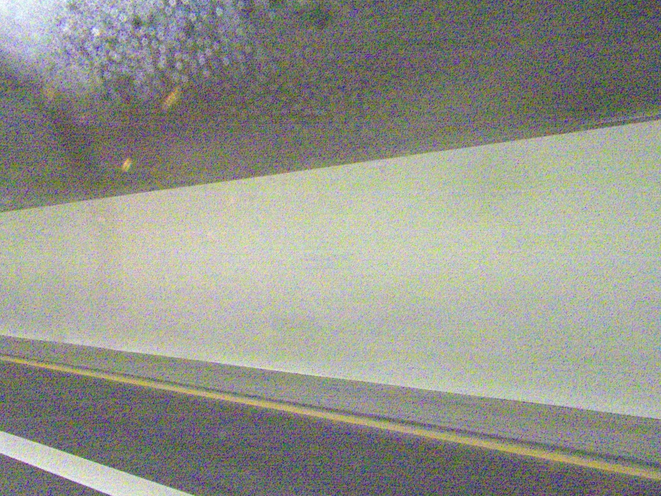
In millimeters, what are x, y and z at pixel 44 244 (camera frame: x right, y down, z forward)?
(-6778, -96, 10357)

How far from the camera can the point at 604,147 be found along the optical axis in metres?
5.35

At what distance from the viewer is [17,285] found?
35.8 feet

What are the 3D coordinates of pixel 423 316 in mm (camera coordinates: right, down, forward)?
(1232, 890, 6239)

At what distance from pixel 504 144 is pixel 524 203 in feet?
2.37

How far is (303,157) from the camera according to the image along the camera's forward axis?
689 centimetres

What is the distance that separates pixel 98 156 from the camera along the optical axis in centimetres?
871

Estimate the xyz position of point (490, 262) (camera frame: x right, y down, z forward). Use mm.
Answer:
(1997, 187, 5976)

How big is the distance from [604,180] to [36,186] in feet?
35.0

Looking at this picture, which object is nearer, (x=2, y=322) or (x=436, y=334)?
(x=436, y=334)

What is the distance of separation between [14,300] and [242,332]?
23.9 feet

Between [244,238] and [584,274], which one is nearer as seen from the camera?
[584,274]

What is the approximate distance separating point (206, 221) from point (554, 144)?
213 inches

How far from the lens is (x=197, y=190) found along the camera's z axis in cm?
796

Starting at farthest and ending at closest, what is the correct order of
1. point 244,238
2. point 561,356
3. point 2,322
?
point 2,322
point 244,238
point 561,356

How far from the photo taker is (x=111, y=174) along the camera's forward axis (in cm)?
878

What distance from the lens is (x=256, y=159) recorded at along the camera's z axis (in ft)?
23.7

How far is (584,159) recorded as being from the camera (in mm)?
5436

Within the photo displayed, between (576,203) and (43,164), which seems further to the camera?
(43,164)

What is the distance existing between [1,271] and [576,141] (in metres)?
12.8

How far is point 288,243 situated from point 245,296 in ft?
3.91

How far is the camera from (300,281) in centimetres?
720

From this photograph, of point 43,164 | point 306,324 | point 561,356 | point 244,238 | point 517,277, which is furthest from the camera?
point 43,164
